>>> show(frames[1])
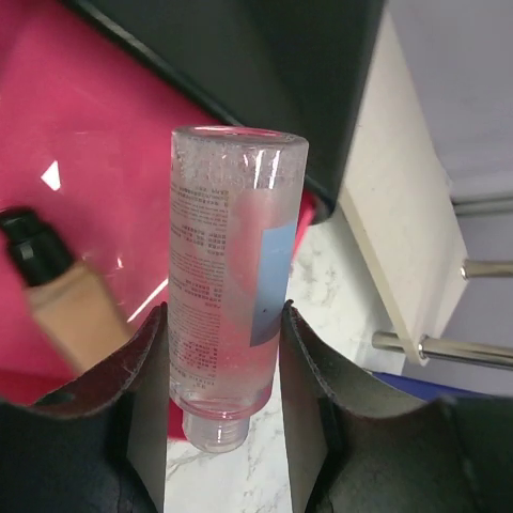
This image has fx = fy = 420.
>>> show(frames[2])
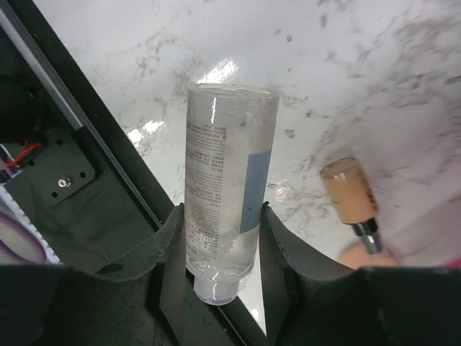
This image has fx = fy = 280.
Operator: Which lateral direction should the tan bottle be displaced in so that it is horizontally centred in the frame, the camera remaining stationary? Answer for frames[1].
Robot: Right
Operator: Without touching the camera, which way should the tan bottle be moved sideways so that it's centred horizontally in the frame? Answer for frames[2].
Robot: Left
